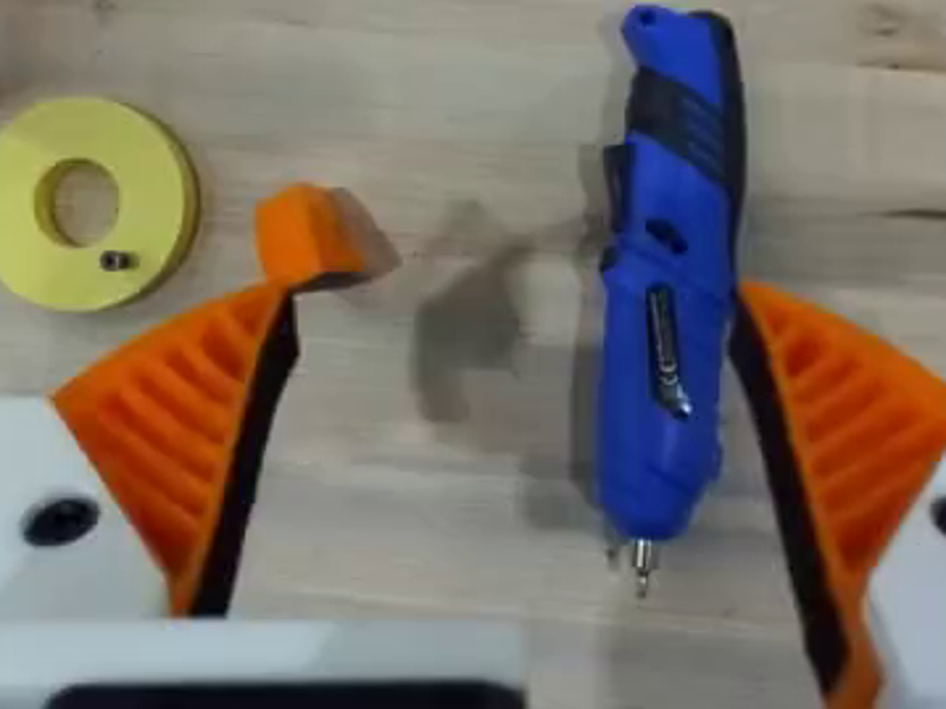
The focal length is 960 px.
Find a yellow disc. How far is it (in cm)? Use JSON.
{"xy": [75, 130], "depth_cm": 39.5}
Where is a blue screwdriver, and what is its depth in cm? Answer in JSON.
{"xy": [678, 156], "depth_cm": 36.5}
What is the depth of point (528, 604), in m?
0.402
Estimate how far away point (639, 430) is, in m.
0.360
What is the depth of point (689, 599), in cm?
40.0
